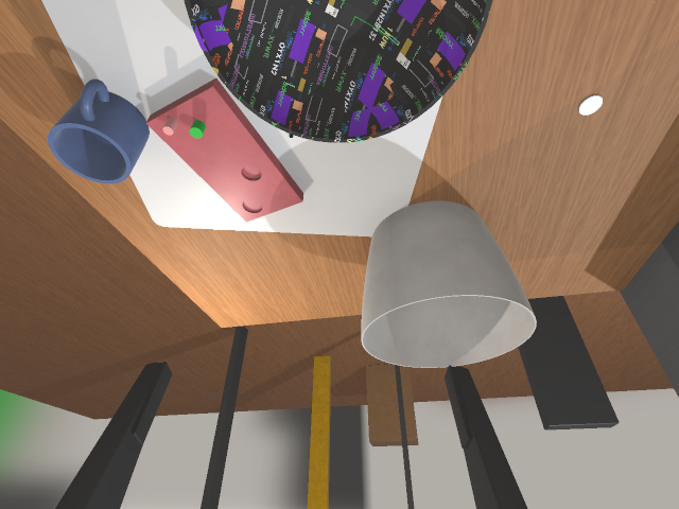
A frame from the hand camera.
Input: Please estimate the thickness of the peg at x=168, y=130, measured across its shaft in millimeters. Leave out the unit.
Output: 11
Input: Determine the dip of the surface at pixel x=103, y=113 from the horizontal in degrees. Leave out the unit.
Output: 89
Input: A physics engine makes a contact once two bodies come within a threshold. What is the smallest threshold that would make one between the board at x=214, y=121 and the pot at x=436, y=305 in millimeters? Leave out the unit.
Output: 126
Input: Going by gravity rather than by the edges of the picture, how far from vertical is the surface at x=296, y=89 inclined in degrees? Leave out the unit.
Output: 43
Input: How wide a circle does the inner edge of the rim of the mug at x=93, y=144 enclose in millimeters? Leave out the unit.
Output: 68
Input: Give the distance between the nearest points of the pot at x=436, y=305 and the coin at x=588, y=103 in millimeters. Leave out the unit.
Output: 170
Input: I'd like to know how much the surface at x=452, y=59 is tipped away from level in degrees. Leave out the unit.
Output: 73
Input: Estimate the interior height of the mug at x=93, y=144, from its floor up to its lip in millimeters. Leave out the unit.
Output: 59
